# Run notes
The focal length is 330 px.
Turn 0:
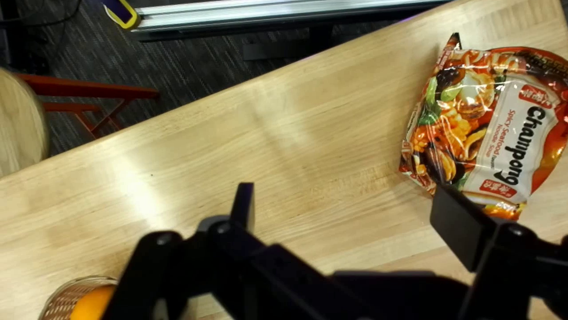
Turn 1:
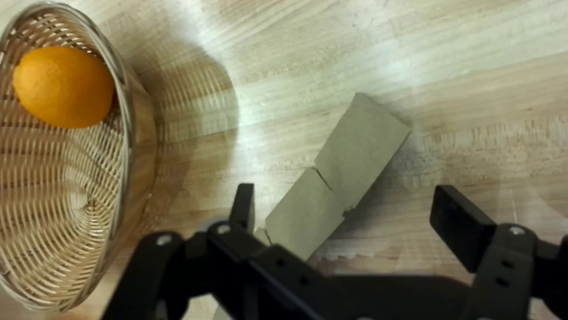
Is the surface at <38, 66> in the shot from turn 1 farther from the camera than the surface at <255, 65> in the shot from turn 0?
No.
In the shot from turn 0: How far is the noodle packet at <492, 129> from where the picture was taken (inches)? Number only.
11.3
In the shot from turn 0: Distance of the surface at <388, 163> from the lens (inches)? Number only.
13.5
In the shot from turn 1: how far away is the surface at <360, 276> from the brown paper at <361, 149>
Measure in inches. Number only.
3.4
